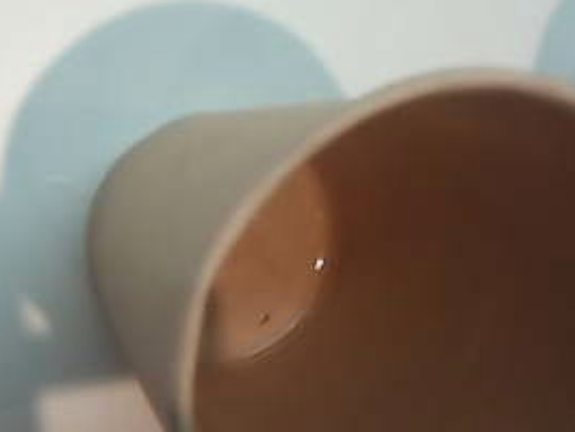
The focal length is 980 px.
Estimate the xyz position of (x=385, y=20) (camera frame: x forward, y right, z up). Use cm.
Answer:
(21.5, 2.1, 4.2)

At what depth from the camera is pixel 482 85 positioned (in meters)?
0.122

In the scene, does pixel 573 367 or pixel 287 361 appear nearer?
pixel 573 367

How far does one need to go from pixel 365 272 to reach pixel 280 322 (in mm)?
21

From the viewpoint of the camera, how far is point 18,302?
192 mm

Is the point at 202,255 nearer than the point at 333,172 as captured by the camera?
Yes

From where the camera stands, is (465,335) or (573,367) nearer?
(573,367)

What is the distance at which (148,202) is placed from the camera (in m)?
0.150

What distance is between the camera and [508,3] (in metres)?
0.227

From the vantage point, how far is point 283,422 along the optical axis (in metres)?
0.188

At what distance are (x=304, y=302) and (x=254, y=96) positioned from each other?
4.7cm

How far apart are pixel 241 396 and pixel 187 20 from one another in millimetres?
77

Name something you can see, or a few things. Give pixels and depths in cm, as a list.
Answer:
- brown cup (450, 361): 18.4 cm

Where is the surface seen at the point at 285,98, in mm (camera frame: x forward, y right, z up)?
(209, 0, 25)

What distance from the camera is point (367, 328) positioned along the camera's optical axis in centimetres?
20.7

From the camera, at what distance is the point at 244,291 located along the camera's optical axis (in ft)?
0.695

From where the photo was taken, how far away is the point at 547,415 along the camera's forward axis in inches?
6.45
